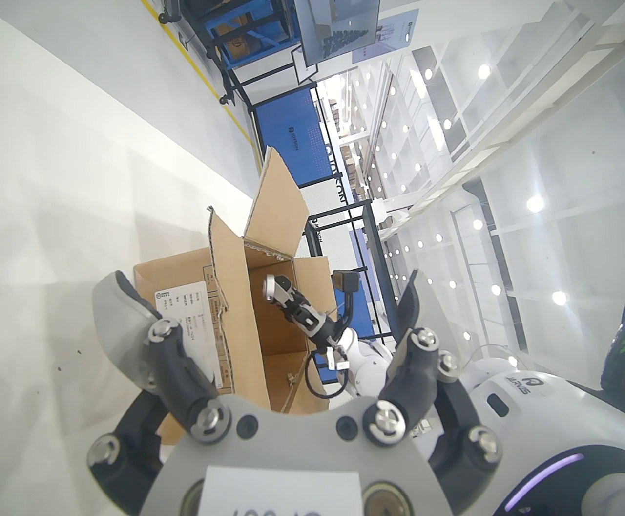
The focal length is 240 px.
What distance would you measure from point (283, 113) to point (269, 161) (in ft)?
13.080

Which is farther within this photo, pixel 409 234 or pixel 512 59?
pixel 409 234

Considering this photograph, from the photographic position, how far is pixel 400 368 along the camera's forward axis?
0.246 feet

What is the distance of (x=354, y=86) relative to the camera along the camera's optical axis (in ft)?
16.046

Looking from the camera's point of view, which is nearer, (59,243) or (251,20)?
(59,243)

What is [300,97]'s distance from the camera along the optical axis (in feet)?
11.626

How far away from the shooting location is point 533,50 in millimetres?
2681

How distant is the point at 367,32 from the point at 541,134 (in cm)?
317.2

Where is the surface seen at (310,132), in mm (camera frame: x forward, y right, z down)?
(3519, 184, -1979)

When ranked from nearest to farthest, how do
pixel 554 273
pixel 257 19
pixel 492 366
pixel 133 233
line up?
pixel 133 233 → pixel 492 366 → pixel 257 19 → pixel 554 273

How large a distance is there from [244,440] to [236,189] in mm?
739

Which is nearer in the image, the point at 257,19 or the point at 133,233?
the point at 133,233

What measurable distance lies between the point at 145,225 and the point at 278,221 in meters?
0.195

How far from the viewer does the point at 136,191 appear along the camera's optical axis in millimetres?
333

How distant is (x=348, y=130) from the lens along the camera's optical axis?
5.408 metres

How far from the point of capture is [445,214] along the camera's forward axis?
5.285 metres

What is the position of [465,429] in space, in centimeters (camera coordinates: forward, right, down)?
(6.6, 5.0, 5.0)

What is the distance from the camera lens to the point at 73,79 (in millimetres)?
263

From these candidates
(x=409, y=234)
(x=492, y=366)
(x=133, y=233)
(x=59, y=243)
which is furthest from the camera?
(x=409, y=234)

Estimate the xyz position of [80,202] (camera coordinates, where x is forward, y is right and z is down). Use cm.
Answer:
(24.9, -24.5, -6.8)

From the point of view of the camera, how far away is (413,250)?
6.209 m

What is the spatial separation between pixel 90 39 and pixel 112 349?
5.655 ft

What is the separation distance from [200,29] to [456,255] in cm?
585.1
